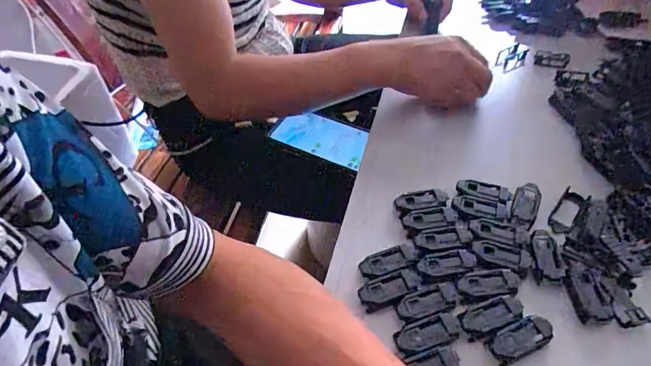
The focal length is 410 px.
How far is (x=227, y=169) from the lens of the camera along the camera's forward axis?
0.683 meters

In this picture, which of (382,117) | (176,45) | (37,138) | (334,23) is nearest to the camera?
(37,138)

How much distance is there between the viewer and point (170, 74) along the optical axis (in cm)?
59.7

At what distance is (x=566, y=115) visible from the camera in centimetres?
48.7

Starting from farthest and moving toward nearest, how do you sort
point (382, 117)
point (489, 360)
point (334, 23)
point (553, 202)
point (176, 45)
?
point (334, 23)
point (176, 45)
point (382, 117)
point (553, 202)
point (489, 360)

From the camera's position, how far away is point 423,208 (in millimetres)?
385

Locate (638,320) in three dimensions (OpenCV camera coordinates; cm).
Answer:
(23.7, 10.4, 31.3)

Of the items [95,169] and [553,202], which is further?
[553,202]

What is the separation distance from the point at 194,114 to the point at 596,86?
21.72 inches

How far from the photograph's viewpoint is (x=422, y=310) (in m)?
0.323

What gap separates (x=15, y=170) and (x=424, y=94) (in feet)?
1.316

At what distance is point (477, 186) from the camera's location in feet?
1.317

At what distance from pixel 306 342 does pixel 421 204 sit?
0.192 metres

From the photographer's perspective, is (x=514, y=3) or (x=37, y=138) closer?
(x=37, y=138)

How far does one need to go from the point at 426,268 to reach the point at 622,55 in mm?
427

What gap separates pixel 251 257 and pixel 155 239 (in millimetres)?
68

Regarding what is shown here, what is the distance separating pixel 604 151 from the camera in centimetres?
43.1

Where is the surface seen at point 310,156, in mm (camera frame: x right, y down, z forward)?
(-21, -38, 586)

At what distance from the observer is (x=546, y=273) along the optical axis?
1.110 feet

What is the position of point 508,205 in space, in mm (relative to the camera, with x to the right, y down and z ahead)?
(169, 21, 383)

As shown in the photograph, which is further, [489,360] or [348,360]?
[489,360]

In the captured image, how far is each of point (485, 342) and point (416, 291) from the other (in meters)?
0.061

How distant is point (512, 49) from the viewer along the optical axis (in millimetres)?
558
